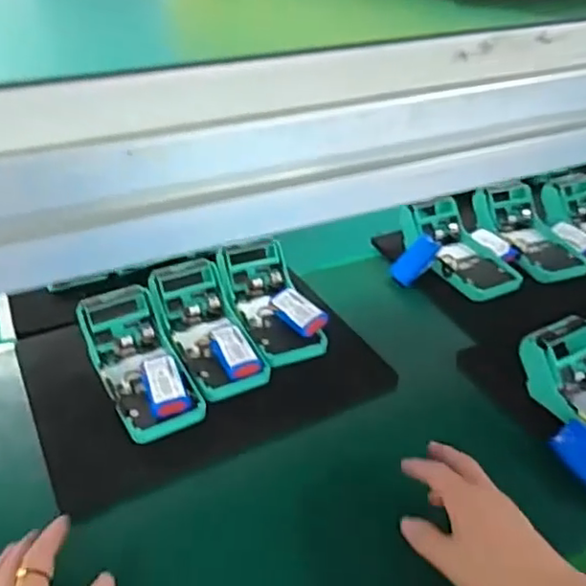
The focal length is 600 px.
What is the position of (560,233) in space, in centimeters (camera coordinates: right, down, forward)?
(37.0, -8.3, 84.0)

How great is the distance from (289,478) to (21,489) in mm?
347

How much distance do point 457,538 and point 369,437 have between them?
7.14 inches

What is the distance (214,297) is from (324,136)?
19.82 inches

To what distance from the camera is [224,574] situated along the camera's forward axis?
48.9 centimetres

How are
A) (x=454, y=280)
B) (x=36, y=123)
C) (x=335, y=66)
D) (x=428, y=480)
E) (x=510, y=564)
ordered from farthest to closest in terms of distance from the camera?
(x=454, y=280), (x=428, y=480), (x=510, y=564), (x=335, y=66), (x=36, y=123)

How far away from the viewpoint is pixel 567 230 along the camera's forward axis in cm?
83.5

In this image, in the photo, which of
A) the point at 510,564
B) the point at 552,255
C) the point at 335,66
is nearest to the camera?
the point at 335,66

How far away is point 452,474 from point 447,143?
31.4 centimetres

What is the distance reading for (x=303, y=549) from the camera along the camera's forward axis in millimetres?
515

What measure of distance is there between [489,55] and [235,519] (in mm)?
447

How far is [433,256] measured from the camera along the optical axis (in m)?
0.778

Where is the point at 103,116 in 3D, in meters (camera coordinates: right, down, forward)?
(-0.052, -0.048, 0.162)

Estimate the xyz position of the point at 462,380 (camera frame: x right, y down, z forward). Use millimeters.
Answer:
(179, 93, 642)

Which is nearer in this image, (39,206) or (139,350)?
(39,206)

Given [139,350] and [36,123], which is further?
[139,350]

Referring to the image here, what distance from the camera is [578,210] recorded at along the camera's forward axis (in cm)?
87.2

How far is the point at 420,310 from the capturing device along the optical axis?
0.751 m

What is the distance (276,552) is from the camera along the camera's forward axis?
512 millimetres

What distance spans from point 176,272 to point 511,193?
1.658 feet

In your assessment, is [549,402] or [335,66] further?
[549,402]

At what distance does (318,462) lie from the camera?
583 millimetres

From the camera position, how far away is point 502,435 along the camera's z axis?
0.593 metres
